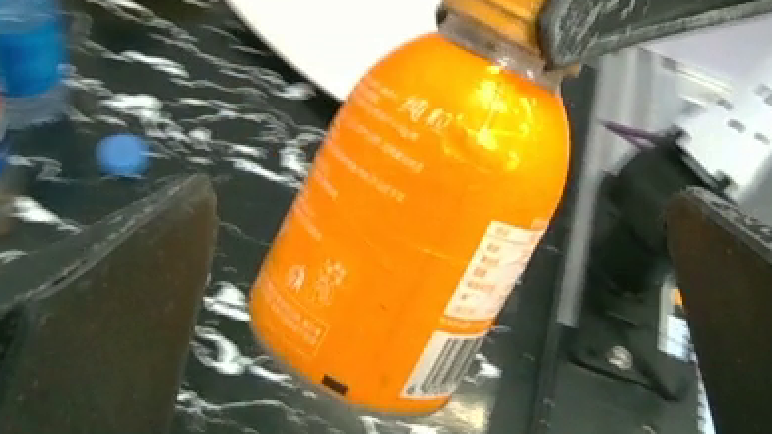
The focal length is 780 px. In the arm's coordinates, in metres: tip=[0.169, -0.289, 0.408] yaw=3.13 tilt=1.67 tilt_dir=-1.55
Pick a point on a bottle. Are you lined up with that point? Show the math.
Bottle: at (418, 217)
Going straight down, the gripper lands at: (396, 328)
Gap right in the image: about 0.000 m
Gap up in the image: about 0.017 m
Image right, in the arm's axes = (cos(yaw), sin(yaw)) = (cos(3.13), sin(3.13)) = (-1.000, 0.012)
Image up, in the arm's axes = (-sin(yaw), cos(yaw)) = (-0.012, -1.000)
Move = gap right * image right + gap up * image up = 0.000 * (-1.000, 0.012) + 0.017 * (-0.012, -1.000) = (0.000, -0.017) m
New position = tip + move = (0.169, -0.289) + (0.000, -0.017) = (0.169, -0.306) m
Distance to move = sqrt(0.000^2 + (-0.017)^2) = 0.017 m
Lined up (within 0.02 m)? 0.017 < 0.02, so yes
